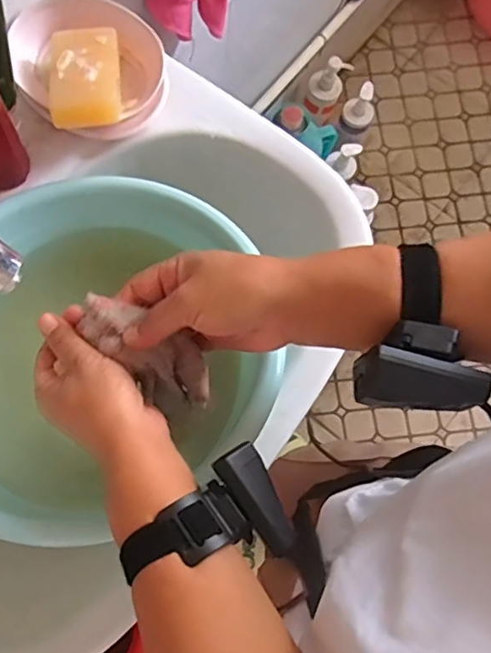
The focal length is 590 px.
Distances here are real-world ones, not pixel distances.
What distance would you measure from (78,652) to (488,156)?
5.069 feet

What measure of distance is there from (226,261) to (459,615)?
23.1 centimetres

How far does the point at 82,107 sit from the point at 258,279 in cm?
25.3

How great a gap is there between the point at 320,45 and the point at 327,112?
0.473 feet

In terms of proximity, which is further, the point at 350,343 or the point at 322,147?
the point at 322,147

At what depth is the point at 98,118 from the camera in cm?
51.2

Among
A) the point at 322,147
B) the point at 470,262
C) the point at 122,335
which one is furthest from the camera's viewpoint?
the point at 322,147

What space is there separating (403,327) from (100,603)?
329 millimetres

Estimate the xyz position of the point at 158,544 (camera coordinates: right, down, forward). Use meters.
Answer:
(-0.049, 0.123, 0.317)

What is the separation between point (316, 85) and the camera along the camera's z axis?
4.476ft

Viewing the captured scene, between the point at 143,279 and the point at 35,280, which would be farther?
the point at 35,280

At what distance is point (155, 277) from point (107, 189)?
15.1cm

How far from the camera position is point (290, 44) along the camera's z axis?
1.445 m

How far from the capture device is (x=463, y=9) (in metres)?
1.763

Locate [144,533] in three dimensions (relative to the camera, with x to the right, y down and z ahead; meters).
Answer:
(-0.058, 0.119, 0.320)

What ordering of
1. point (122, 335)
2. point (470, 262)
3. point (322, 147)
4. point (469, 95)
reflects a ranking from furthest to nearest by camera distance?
1. point (469, 95)
2. point (322, 147)
3. point (122, 335)
4. point (470, 262)

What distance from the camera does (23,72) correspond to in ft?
1.807

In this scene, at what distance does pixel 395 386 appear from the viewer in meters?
0.337

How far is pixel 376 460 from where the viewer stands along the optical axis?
0.590 meters

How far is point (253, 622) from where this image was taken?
0.992 feet

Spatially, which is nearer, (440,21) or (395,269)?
(395,269)

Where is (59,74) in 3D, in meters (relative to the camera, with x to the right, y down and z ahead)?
(-0.158, -0.210, 0.507)

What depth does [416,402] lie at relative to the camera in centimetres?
34.1
